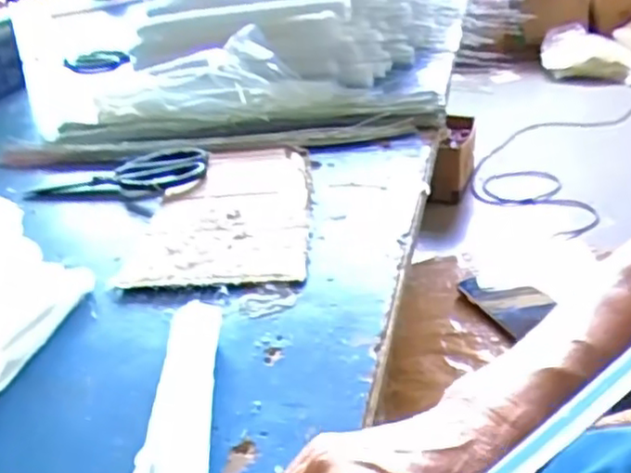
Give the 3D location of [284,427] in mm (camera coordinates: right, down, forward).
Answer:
(-18, 108, 376)

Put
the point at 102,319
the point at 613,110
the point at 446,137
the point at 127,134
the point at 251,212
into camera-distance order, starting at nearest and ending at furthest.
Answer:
the point at 102,319 → the point at 251,212 → the point at 127,134 → the point at 446,137 → the point at 613,110

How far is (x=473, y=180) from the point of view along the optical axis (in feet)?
6.656

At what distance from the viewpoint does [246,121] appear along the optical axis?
784mm

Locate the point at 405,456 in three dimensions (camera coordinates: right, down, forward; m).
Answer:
(0.032, 0.078, 0.236)

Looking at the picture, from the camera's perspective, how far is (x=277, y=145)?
726 millimetres

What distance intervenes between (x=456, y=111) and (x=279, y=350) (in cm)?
173.2

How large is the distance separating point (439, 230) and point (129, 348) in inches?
57.96

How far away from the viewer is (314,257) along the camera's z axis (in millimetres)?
528

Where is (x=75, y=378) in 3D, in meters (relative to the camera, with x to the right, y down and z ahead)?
(-0.157, 0.093, 0.435)

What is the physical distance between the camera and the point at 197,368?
0.398m

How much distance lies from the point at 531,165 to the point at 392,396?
1.545 meters

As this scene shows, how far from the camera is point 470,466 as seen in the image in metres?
0.236

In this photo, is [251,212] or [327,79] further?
[327,79]

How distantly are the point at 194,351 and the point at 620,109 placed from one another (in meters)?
2.231

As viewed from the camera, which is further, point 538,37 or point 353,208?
point 538,37

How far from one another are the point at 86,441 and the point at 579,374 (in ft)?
0.893

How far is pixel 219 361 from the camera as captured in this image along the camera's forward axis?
1.410 feet

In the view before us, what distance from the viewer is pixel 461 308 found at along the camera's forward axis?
2.639 ft

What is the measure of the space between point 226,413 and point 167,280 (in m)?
0.157

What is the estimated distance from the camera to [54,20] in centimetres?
152.4

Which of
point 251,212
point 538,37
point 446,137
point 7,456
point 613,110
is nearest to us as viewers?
point 7,456

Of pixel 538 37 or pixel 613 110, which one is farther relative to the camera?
pixel 538 37
